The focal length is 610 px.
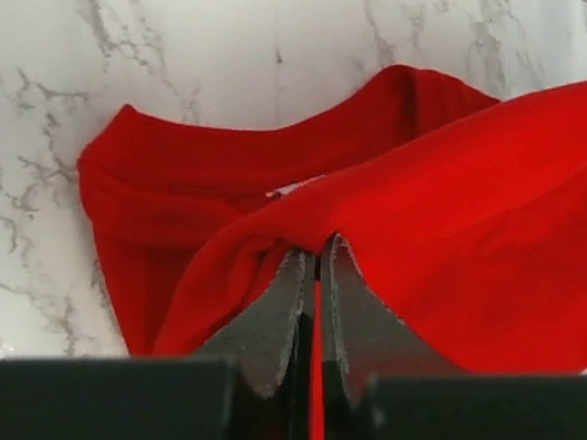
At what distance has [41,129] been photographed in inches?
7.59

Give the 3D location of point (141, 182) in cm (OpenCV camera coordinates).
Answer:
(-5.3, -1.4, 21.4)

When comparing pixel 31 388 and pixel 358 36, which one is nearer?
pixel 31 388

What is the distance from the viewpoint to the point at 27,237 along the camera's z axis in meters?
0.191

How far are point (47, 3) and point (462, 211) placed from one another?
0.148m

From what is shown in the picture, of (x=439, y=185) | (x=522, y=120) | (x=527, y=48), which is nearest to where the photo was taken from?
(x=439, y=185)

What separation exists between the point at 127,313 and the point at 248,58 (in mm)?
110

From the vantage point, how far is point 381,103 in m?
0.289

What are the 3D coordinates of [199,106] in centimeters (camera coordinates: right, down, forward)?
(-3.6, -4.3, 23.0)

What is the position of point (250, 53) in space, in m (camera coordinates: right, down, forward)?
(-0.018, -0.068, 0.245)

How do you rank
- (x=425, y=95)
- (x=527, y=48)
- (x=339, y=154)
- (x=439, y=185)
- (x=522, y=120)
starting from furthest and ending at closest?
(x=527, y=48), (x=425, y=95), (x=339, y=154), (x=522, y=120), (x=439, y=185)

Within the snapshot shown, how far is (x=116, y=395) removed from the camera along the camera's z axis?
0.112 ft

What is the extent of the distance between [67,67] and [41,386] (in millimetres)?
183

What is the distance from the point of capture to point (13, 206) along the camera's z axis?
0.188m

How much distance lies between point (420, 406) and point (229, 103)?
0.216 meters

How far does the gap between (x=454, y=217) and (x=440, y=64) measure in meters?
0.167

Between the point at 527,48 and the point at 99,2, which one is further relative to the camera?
the point at 527,48

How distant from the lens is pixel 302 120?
26.5 cm

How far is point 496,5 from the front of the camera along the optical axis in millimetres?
370

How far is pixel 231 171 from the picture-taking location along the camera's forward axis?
0.236 metres

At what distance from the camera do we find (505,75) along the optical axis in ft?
1.238

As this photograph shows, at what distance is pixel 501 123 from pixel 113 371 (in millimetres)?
184

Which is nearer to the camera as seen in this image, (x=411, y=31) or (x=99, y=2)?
(x=99, y=2)
